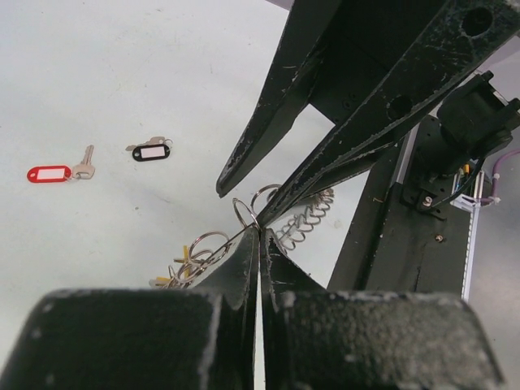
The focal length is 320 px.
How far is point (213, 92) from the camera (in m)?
0.501
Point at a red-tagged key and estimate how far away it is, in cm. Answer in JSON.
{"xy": [53, 174], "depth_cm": 38.5}
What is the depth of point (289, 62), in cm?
13.2
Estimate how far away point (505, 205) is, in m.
0.486
